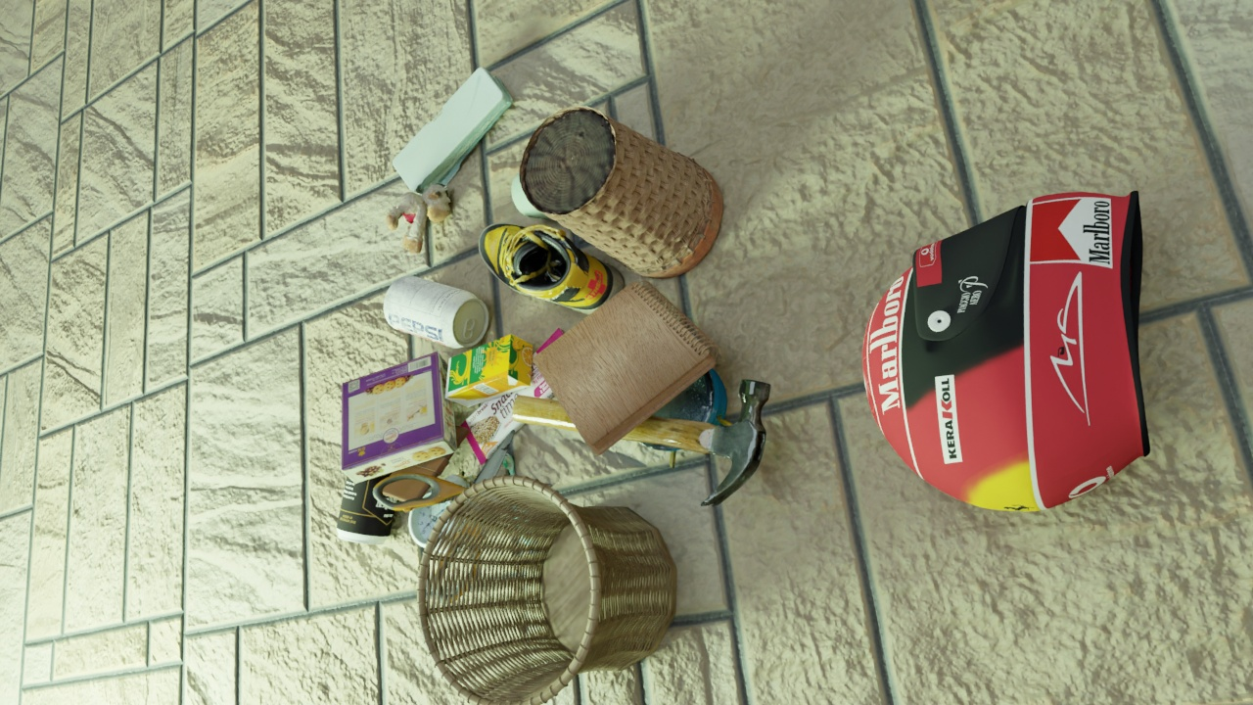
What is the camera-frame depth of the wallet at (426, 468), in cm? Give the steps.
Edges: (382, 493), (467, 431)
Real size parallel to the image plane ≈ 13.8 cm
Apparent size = √((467 - 382)² + (493 - 431)²) = 105 px
Focal length ≈ 900 px
Distance = focal length · real size / apparent size = 900 · 13.8 / 105 = 118.3 cm
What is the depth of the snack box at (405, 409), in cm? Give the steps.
Edges: (341, 452), (453, 415)
Real size parallel to the image plane ≈ 15.6 cm
Apparent size = √((453 - 341)² + (452 - 415)²) = 118 px
Distance = focal length · real size / apparent size = 900 · 15.6 / 118 = 119.0 cm
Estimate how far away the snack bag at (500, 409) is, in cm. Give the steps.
Edges: (563, 333), (467, 431)
Real size parallel to the image plane ≈ 17.5 cm
Apparent size = √((563 - 467)² + (431 - 333)²) = 137 px
Distance = focal length · real size / apparent size = 900 · 17.5 / 137 = 115.0 cm
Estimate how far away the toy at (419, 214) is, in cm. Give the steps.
Edges: (450, 191), (404, 248)
Real size parallel to the image plane ≈ 10.6 cm
Apparent size = √((450 - 404)² + (248 - 191)²) = 73 px
Distance = focal length · real size / apparent size = 900 · 10.6 / 73 = 130.7 cm
